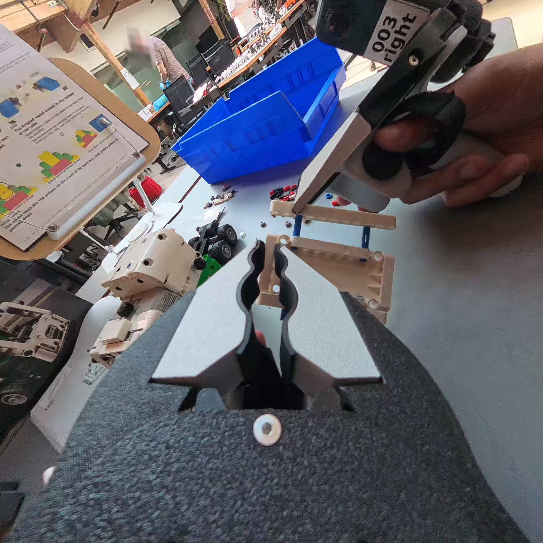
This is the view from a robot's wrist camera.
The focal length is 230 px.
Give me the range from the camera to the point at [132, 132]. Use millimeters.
That's 445 mm.

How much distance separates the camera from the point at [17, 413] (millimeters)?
Estimated at 315 mm.

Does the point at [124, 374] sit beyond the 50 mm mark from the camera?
Yes

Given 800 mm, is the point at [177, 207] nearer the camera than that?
Yes

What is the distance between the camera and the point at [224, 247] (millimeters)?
It's roughly 296 mm from the lens.

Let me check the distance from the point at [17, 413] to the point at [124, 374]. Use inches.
Close to 17.0 in.

